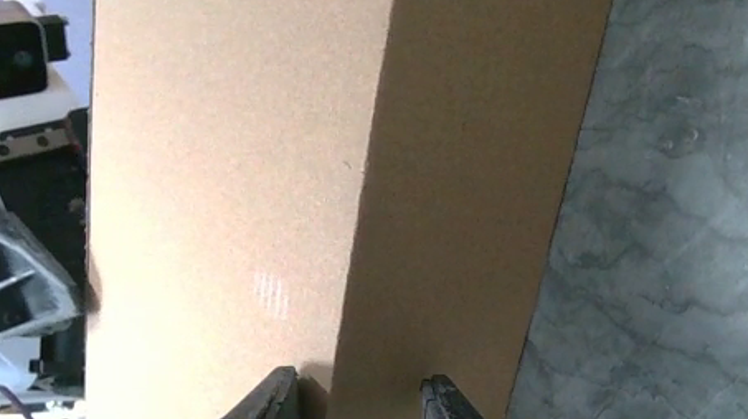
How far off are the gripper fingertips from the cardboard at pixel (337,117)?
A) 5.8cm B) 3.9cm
A
